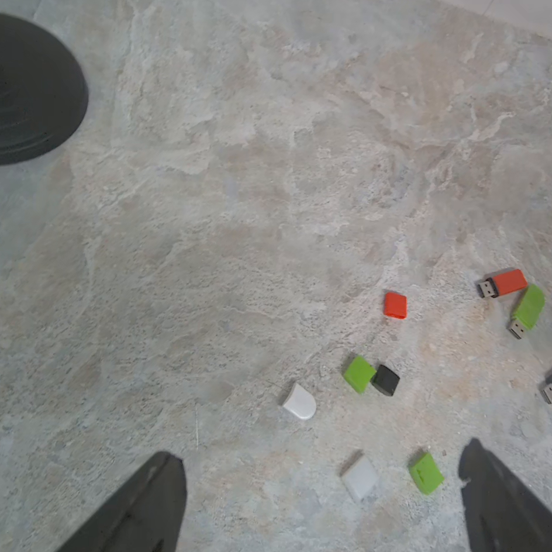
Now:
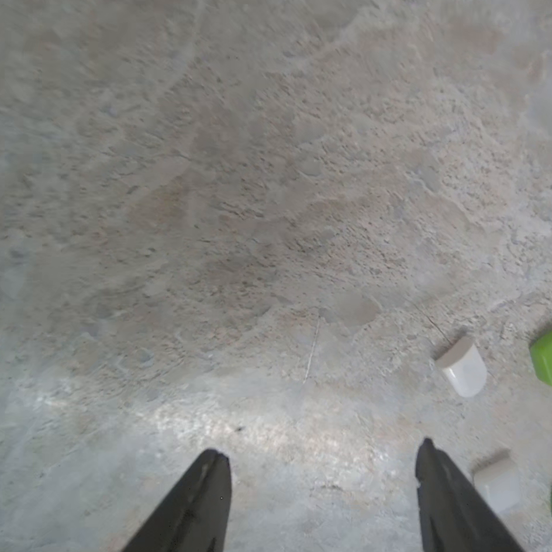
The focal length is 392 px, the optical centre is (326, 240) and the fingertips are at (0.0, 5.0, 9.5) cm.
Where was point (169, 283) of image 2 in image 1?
[97, 415]
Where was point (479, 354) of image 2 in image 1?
[306, 390]
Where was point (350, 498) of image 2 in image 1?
[255, 524]
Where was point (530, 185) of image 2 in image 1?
[300, 287]
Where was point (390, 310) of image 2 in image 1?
[240, 384]
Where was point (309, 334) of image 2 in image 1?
[192, 416]
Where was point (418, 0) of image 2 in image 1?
[203, 230]
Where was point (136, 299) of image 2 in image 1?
[79, 431]
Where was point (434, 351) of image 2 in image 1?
[278, 400]
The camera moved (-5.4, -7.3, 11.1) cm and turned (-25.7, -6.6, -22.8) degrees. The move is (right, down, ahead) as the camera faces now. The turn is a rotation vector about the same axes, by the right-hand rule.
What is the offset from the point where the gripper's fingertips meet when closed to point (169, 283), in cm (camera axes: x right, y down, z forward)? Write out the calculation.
In image 1: (97, 415)
Lens distortion: small, but non-square pixels can throw off triangulation
Depth by eye ≈ 12.0 cm
Right of the camera = (x - centre x) * depth / focal length = (169 - 326) * 12.0 / 392 = -4.8 cm
Down from the camera = (y - centre y) * depth / focal length = (283 - 240) * 12.0 / 392 = 1.3 cm
From the fingertips = (right, down, depth) - fingertips = (-4.8, 1.3, 12.0) - (0.0, 5.0, 9.5) = (-4.8, -3.7, 2.5) cm
If I closed now, would that point be between the fingertips? no
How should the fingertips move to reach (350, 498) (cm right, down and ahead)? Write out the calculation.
In image 1: (255, 524)
Lens distortion: small
Corrected for the turn = (255, 524) rotated by (25.7, 6.6, 22.8) degrees = (254, 281)
Shift in y = 281 - 498 = -217 px
Pixels from centre = 281 - 240 = 41 px
Depth = (focal length * move down - pixels from centre * move ahead) / shift = (392 * (-7.3) - 41 * 11.1) / (-217) = (-2861.6 - 455.1) / (-217) = -3316.7 / (-217) = 15.3 cm
Right of the camera ≈ 1.0 cm
Down from the camera ≈ 9.4 cm
From the fingertips = (right, down, depth) - fingertips = (1.0, 9.4, 15.3) - (0.0, 5.0, 9.5) = (1.0, 4.4, 5.8) cm
If I closed now, would that point be between the fingertips? no
